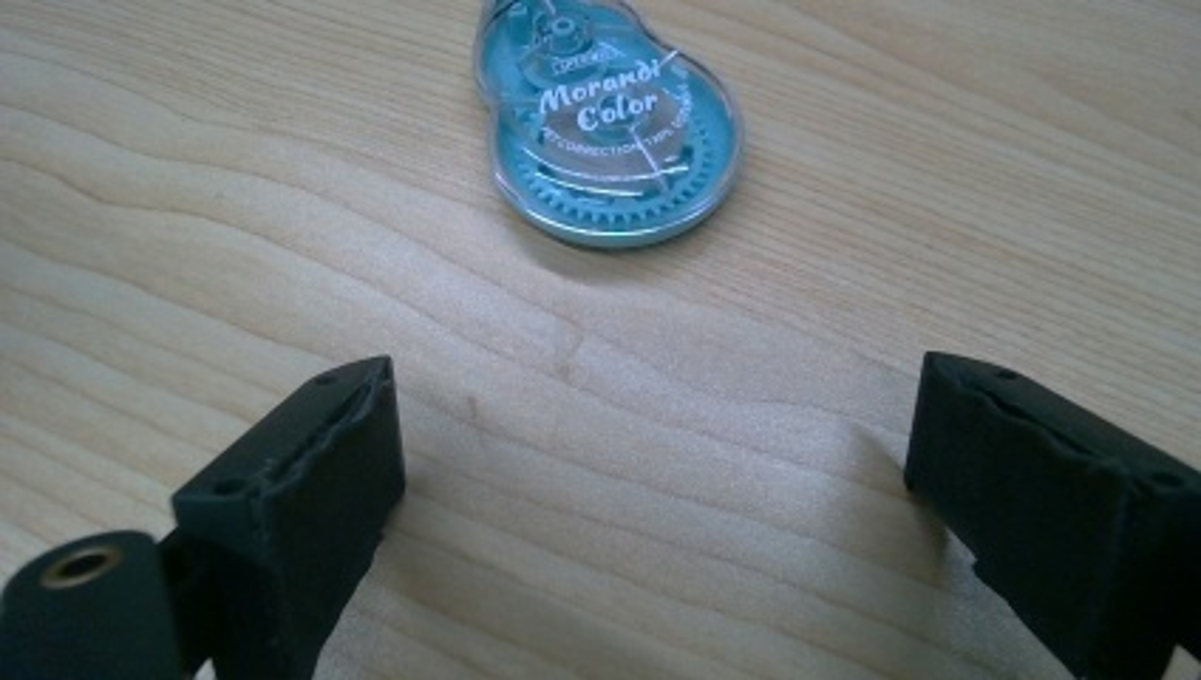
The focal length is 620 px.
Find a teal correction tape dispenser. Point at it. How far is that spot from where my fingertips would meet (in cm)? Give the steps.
Where the fingertips would meet: at (648, 375), depth ≈ 11.2 cm
Teal correction tape dispenser: at (616, 114), depth ≈ 12.1 cm
Ahead = object depth - fingertip depth = 12.1 - 11.2 = 0.9 cm
Right of the fingertips ≈ -0.6 cm
Down from the fingertips ≈ -5.1 cm
Straight-line distance = √(ahead² + right² + down²) = √(0.9² + (-0.6)² + (-5.1)²) = 5.2 cm
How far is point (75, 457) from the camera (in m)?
0.103
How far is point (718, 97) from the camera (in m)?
0.128
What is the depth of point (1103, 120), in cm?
14.1
